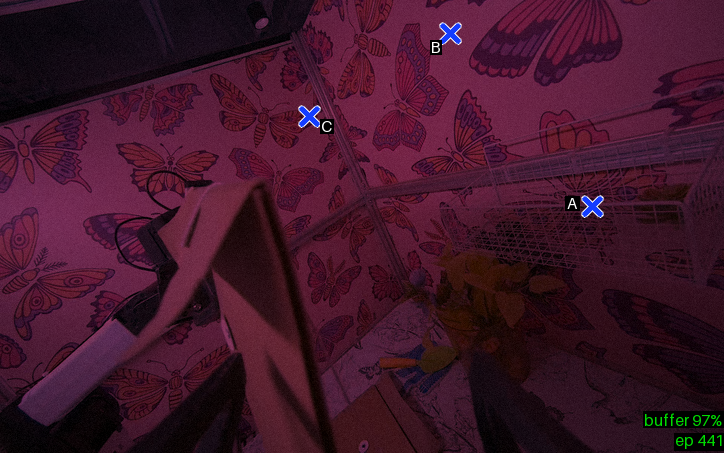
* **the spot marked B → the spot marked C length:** 52.7 cm.
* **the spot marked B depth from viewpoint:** 46.6 cm.
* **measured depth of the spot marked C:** 87.3 cm.
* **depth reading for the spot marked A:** 40.7 cm.
